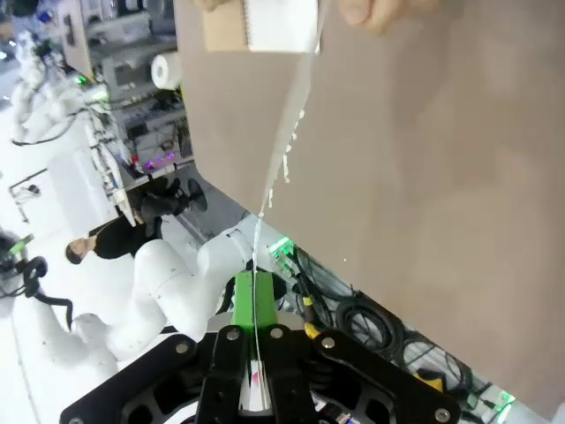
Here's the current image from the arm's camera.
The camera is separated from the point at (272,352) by 10 cm.
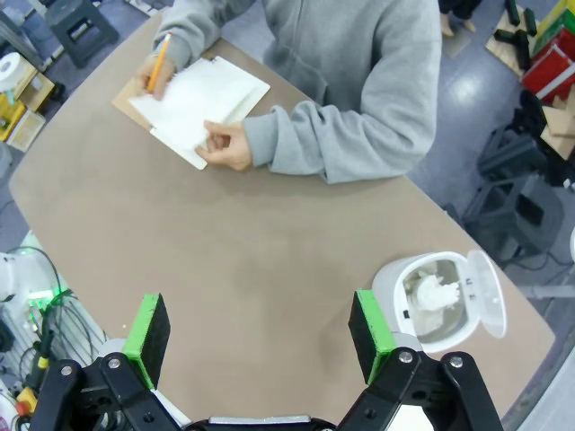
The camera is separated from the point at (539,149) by 106 cm.
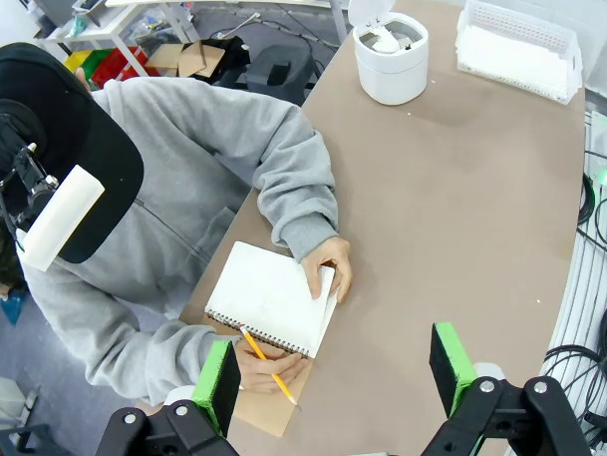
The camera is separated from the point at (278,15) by 229 cm.
